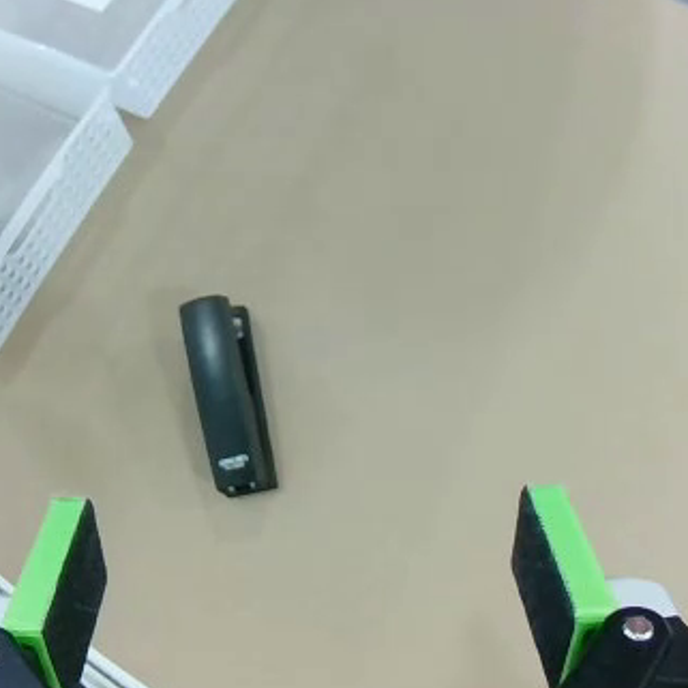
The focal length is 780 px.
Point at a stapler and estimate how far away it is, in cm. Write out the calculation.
Position in the image: (228, 395)
Edges: (211, 297), (245, 493)
Size in pixels = √((245 - 211)² + (493 - 297)²) = 199 px
Actual size ≈ 11.5 cm
Distance from the camera = focal length · actual size / size in pixels = 780 · 11.5 / 199 = 45.1 cm
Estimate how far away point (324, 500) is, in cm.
45.0
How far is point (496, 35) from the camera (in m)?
0.54
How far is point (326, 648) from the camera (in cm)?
41.8
